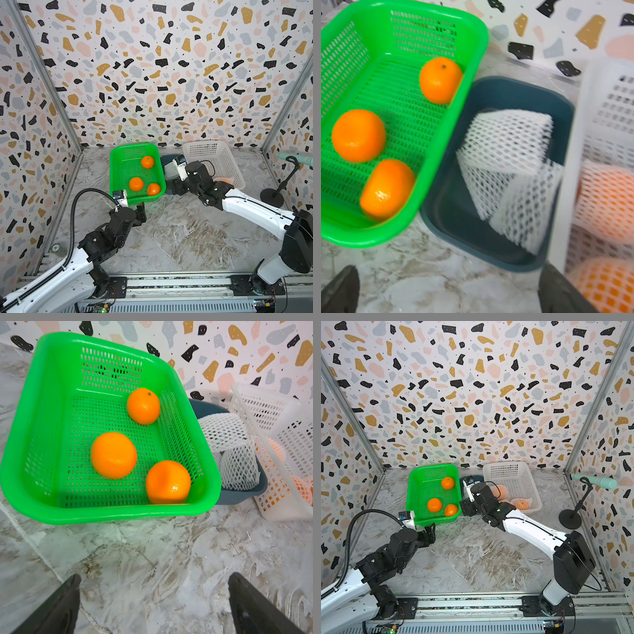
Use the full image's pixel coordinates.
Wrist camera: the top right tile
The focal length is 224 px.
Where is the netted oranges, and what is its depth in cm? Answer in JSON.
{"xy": [618, 205], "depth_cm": 24.1}
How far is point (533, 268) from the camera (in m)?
0.220
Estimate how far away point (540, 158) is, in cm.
24.3
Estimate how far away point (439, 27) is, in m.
0.402
